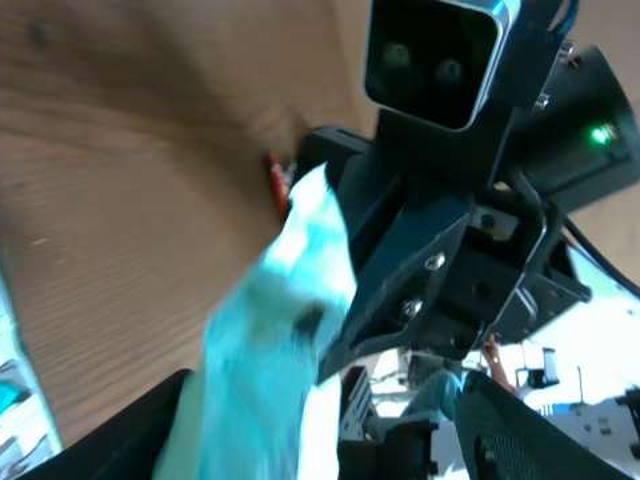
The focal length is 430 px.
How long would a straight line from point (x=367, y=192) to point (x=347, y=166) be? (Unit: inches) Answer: 0.5 inches
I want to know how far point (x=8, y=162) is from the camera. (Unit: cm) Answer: 26.2 centimetres
